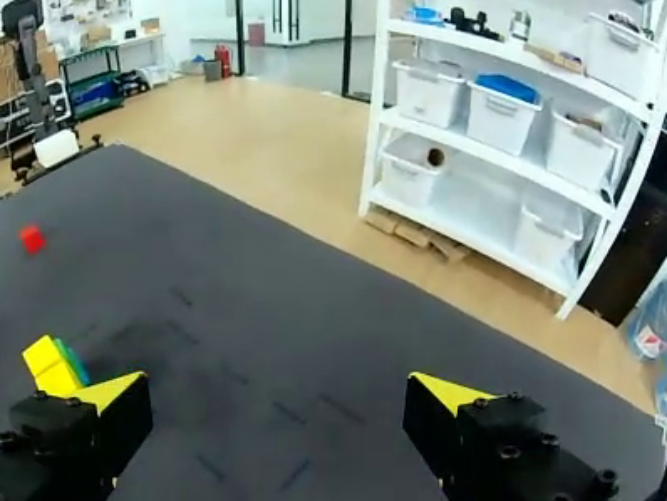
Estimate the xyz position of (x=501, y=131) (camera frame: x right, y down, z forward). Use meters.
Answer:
(0.632, -0.435, 1.156)

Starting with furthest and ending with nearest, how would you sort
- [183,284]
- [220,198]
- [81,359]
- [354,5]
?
1. [354,5]
2. [220,198]
3. [183,284]
4. [81,359]

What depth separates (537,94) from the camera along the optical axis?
3.821ft

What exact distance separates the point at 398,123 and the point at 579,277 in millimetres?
1030

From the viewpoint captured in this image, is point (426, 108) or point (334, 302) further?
point (426, 108)

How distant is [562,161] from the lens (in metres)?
1.071

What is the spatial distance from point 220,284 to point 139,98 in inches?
150.81

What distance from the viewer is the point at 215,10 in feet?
10.992

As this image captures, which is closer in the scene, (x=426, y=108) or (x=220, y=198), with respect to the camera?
(x=220, y=198)

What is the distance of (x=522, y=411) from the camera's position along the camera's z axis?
73mm

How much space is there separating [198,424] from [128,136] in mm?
2831

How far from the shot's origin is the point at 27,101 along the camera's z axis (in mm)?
1426

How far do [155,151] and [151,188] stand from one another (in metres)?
1.986

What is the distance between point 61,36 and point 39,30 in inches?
35.37

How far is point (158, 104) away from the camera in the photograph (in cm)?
299.4

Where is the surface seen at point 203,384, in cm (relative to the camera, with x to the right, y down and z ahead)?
(-11.9, 12.7, 30.0)

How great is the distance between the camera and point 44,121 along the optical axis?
1.545 metres

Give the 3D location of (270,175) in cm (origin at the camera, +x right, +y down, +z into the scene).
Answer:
(-36.0, -44.1, 201.3)

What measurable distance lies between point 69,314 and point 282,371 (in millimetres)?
268

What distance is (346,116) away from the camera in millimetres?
2836

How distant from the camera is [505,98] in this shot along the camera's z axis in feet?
3.526

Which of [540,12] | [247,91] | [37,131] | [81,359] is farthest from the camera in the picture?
[247,91]

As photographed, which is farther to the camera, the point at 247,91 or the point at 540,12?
the point at 247,91
